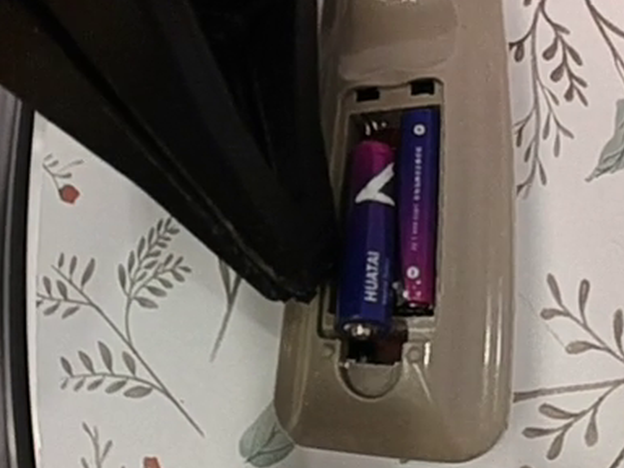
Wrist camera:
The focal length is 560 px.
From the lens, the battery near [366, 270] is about 10 centimeters away.
